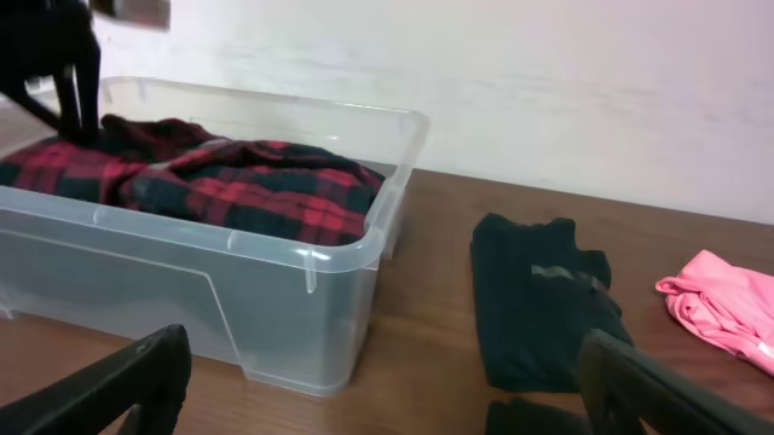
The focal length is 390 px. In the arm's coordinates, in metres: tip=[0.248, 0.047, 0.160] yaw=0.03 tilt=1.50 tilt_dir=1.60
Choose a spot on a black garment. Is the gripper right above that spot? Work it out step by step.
Black garment: at (546, 301)
Spot straight below the gripper: below the image
Offset right in the image ≈ 0.136 m
Offset up in the image ≈ 0.182 m
Image right, in the arm's axes = (cos(yaw), sin(yaw)) = (cos(0.03), sin(0.03)) = (1.000, 0.030)
Image up, in the arm's axes = (-sin(yaw), cos(yaw)) = (-0.030, 1.000)
Move = offset right × image right + offset up × image up = 0.136 × (1.000, 0.030) + 0.182 × (-0.030, 1.000) = (0.131, 0.186) m
New position = tip + move = (0.248, 0.047) + (0.131, 0.186) = (0.379, 0.233) m
Length of the move = √(0.131² + 0.186²) = 0.228 m
Lined up (within 0.02 m)? 0.228 ≥ 0.02, so no
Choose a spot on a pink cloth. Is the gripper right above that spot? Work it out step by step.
Pink cloth: at (726, 307)
Spot straight below the gripper: below the image
Offset right in the image ≈ 0.295 m
Offset up in the image ≈ 0.189 m
Image right, in the arm's axes = (cos(yaw), sin(yaw)) = (cos(0.03), sin(0.03)) = (1.000, 0.030)
Image up, in the arm's axes = (-sin(yaw), cos(yaw)) = (-0.030, 1.000)
Move = offset right × image right + offset up × image up = 0.295 × (1.000, 0.030) + 0.189 × (-0.030, 1.000) = (0.289, 0.198) m
New position = tip + move = (0.248, 0.047) + (0.289, 0.198) = (0.537, 0.245) m
Length of the move = √(0.289² + 0.198²) = 0.350 m
Lined up (within 0.02 m)? 0.350 ≥ 0.02, so no
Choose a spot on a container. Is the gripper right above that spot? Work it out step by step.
Container: at (218, 290)
Spot straight below the gripper: below the image
Offset right in the image ≈ -0.095 m
Offset up in the image ≈ 0.111 m
Image right, in the arm's axes = (cos(yaw), sin(yaw)) = (cos(0.03), sin(0.03)) = (1.000, 0.030)
Image up, in the arm's axes = (-sin(yaw), cos(yaw)) = (-0.030, 1.000)
Move = offset right × image right + offset up × image up = -0.095 × (1.000, 0.030) + 0.111 × (-0.030, 1.000) = (-0.098, 0.108) m
New position = tip + move = (0.248, 0.047) + (-0.098, 0.108) = (0.150, 0.155) m
Length of the move = √((-0.098)² + 0.108²) = 0.146 m
Lined up (within 0.02 m)? 0.146 ≥ 0.02, so no
